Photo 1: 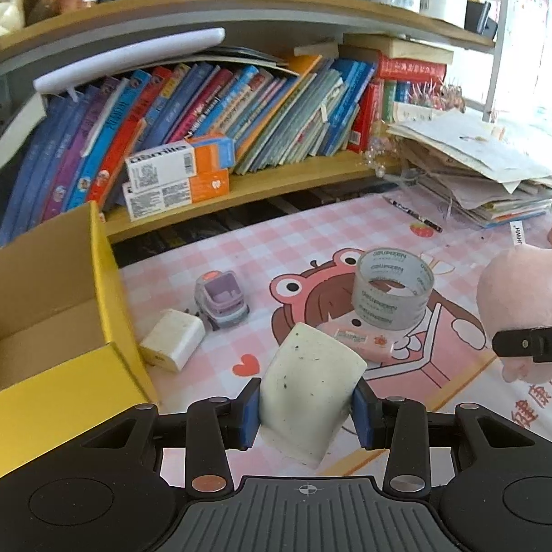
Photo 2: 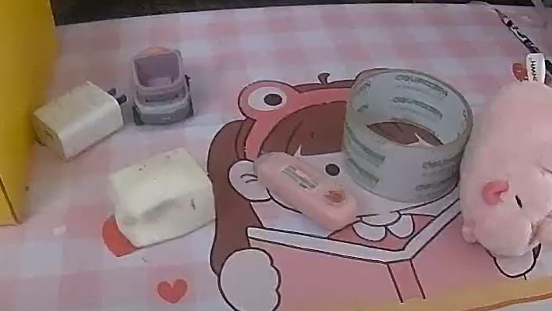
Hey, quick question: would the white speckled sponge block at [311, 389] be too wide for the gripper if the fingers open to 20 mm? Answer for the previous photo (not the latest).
Yes
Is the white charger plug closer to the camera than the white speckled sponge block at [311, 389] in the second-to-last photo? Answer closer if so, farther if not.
farther
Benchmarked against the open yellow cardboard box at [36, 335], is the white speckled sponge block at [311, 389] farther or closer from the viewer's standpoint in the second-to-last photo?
closer
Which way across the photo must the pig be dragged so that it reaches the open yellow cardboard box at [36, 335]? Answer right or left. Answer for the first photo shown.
left
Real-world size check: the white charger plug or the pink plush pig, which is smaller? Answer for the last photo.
white charger plug
